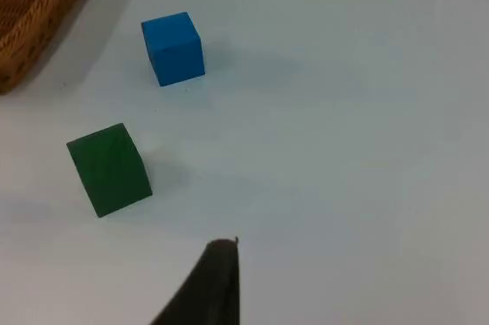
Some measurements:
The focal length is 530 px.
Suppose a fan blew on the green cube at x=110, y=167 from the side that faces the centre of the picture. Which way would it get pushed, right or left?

Left.

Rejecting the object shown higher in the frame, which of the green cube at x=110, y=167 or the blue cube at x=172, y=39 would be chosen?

The green cube.

